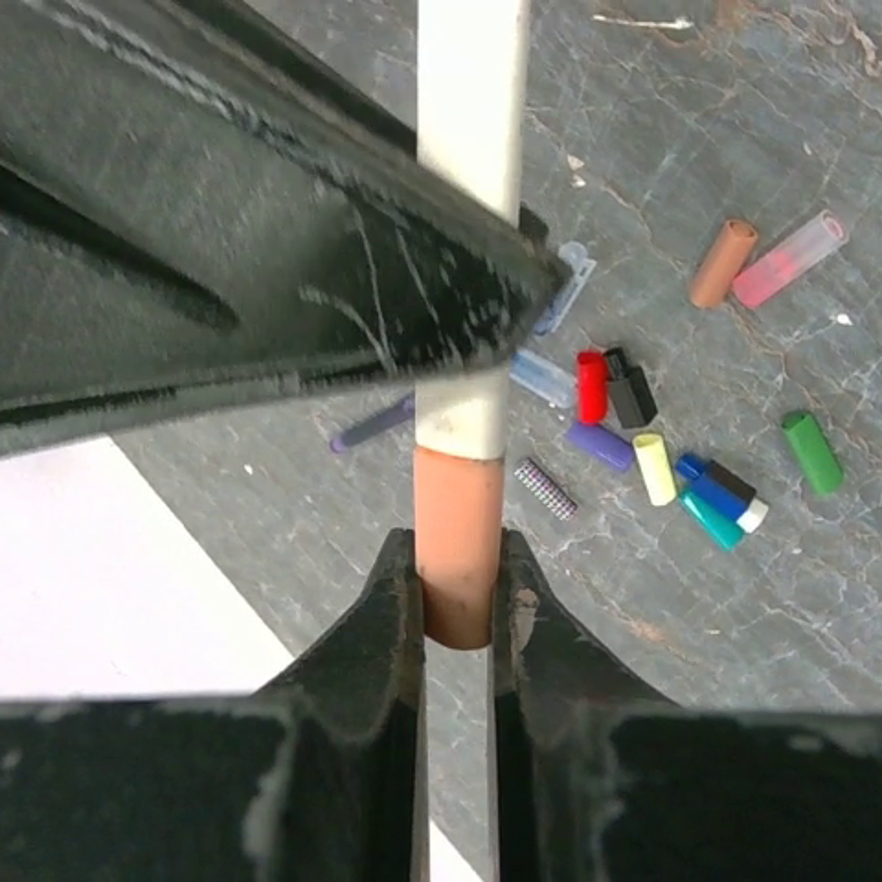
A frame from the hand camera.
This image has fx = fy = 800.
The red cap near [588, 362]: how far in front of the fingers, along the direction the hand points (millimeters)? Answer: 156 mm.
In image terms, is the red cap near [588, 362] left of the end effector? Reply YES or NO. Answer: NO.
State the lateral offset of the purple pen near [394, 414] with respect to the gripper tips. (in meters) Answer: 0.039 m to the left.
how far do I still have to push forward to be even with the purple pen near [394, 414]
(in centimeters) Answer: 20.3 cm.
